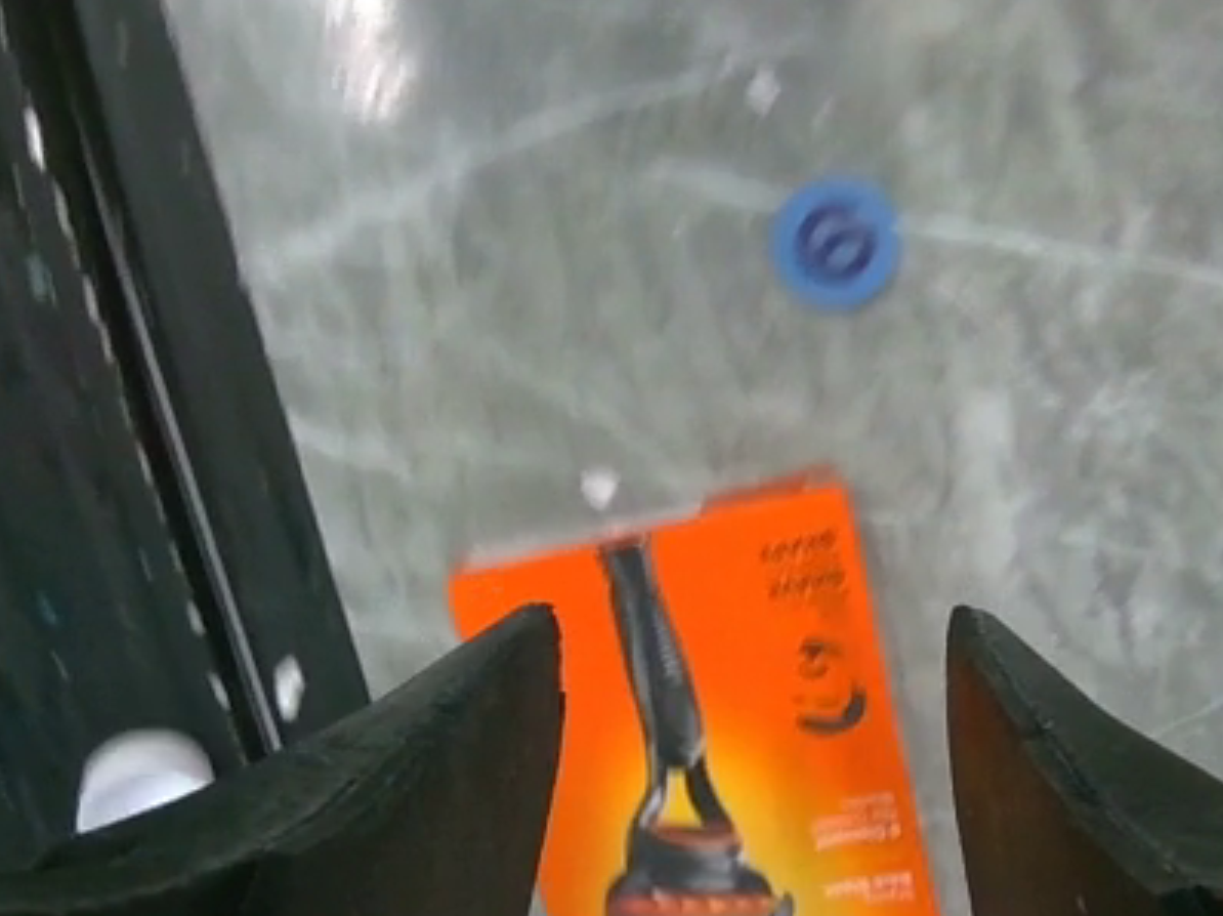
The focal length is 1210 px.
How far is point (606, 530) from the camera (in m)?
0.301
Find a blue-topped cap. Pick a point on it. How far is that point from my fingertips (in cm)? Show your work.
Where the fingertips would meet: at (747, 638), depth ~ 14.9 cm
Blue-topped cap: at (840, 225), depth ~ 30.0 cm
Ahead = object depth - fingertip depth = 30.0 - 14.9 = 15.1 cm
Right of the fingertips ~ 1.8 cm
Down from the fingertips ~ -8.3 cm
Straight-line distance = sqrt(ahead**2 + right**2 + down**2) = sqrt(15.1**2 + 1.8**2 + (-8.3)**2) = 17.3 cm
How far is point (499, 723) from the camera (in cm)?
11.7
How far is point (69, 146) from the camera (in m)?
0.289
